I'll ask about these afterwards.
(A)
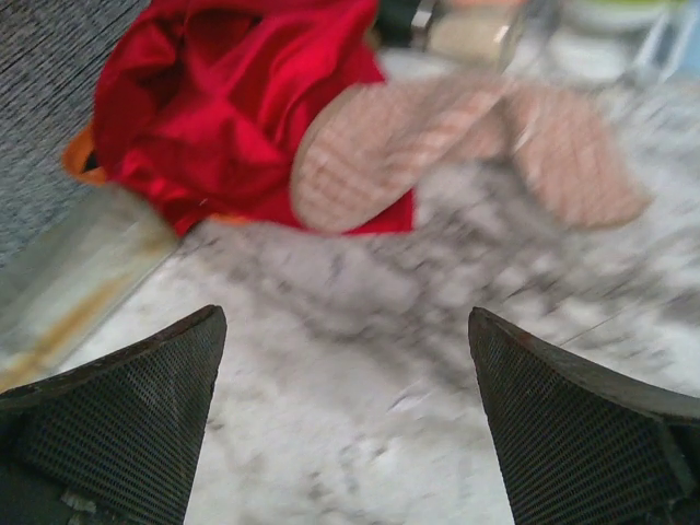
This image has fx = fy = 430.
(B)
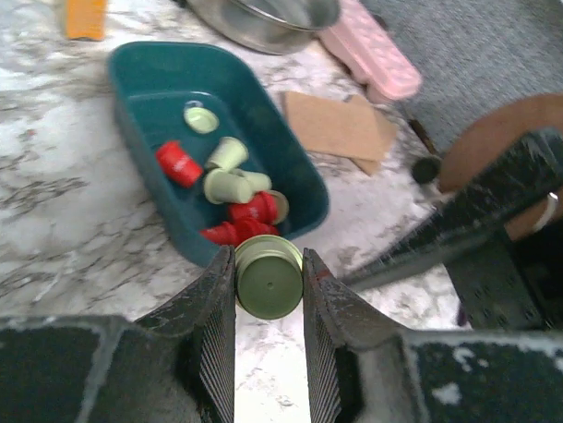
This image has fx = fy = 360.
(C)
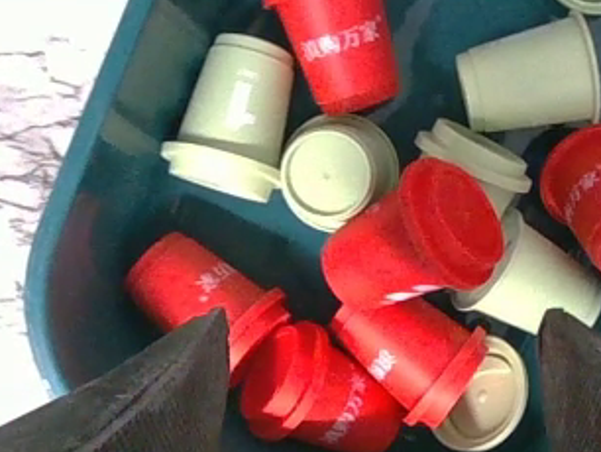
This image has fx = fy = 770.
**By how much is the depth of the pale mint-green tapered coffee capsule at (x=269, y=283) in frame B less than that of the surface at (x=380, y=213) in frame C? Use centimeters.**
7.0 centimeters

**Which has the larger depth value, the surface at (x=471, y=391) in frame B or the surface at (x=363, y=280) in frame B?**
the surface at (x=363, y=280) in frame B

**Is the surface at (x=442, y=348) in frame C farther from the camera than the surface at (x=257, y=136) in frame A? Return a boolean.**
false

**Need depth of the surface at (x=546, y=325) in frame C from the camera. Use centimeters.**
13.8 centimeters

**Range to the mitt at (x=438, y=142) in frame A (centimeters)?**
26.8 centimeters

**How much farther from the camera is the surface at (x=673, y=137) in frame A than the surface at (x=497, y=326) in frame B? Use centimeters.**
18.4 centimeters

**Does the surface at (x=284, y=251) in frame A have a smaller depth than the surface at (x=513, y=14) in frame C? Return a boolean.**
false

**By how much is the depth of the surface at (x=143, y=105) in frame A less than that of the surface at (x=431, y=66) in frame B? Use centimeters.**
35.8 centimeters

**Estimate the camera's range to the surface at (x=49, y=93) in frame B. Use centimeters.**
35.2 centimeters

